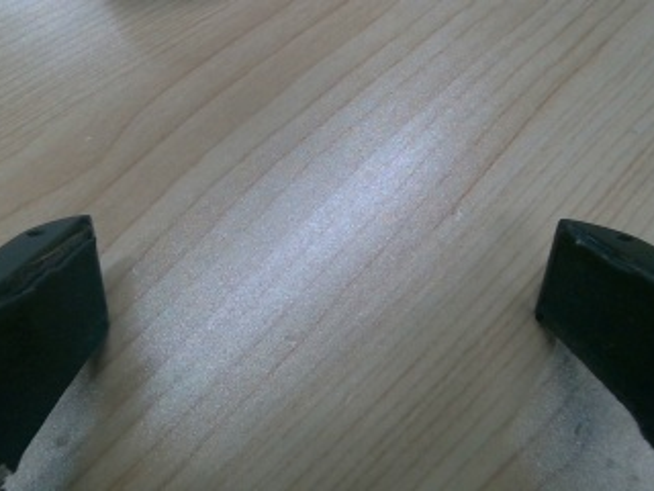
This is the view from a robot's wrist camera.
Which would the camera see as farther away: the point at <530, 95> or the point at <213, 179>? The point at <530, 95> is further.
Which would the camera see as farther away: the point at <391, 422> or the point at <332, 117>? The point at <332, 117> is further.
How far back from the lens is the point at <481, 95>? Roughly 127 millimeters from the viewpoint.
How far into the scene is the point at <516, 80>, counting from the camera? Roughly 130 millimeters.
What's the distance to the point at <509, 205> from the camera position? It's 114 millimeters away.
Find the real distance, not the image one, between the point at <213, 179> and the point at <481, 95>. Approximately 78 millimeters.
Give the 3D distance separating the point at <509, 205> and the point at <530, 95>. Around 37 millimeters.
